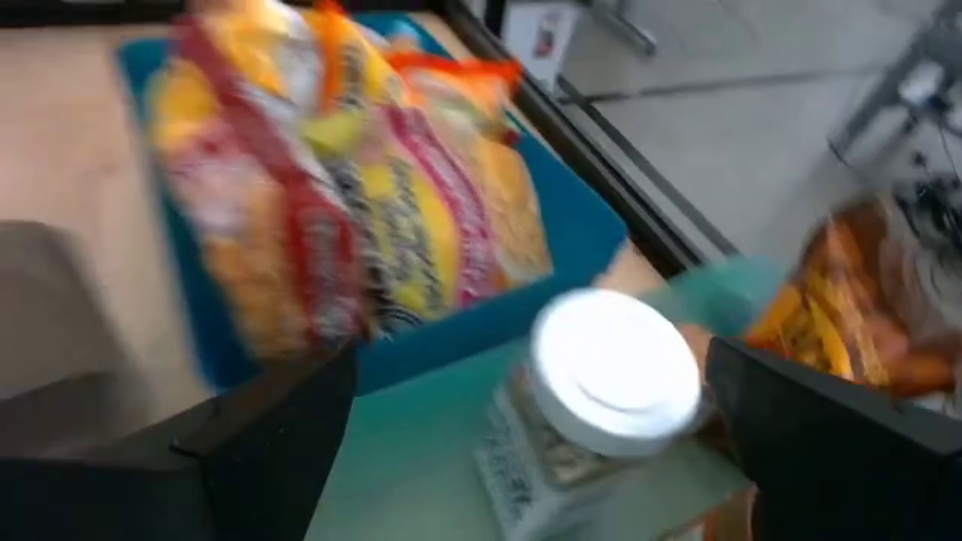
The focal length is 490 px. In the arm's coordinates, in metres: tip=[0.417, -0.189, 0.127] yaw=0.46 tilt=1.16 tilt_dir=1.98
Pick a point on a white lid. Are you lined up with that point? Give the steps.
White lid: at (615, 370)
Going straight down, the gripper lands at: (497, 463)
Error right in the picture ≈ 0.025 m
Error up in the picture ≈ 0.007 m
Picture right, in the arm's axes = (cos(yaw), sin(yaw)) = (cos(0.46), sin(0.46)) = (0.896, 0.444)
Picture up, in the arm's axes = (-sin(yaw), cos(yaw)) = (-0.444, 0.896)
Move = error right × picture right + error up × picture up = 0.025 × (0.896, 0.444) + 0.007 × (-0.444, 0.896) = (0.019, 0.017) m
New position = tip + move = (0.417, -0.189) + (0.019, 0.017) = (0.436, -0.172) m
Distance to move = √(0.019² + 0.017²) = 0.025 m
Lined up (within 0.02 m)? 0.025 ≥ 0.02, so no
